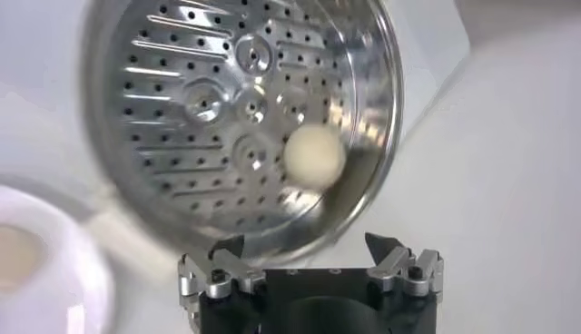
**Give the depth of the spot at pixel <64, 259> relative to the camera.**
Measured from the camera, the spot at pixel <64, 259> is 0.371 metres away.

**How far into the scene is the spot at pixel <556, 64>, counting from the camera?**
The range from the camera to the spot at pixel <556, 64> is 0.548 metres.

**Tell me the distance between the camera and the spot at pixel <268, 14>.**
The z-distance from the camera to the spot at pixel <268, 14> is 0.313 metres.

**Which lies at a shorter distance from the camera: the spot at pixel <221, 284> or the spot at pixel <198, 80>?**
Of the spot at pixel <198, 80> and the spot at pixel <221, 284>, the one nearer the lens is the spot at pixel <221, 284>.

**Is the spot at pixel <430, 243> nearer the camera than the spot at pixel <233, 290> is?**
no

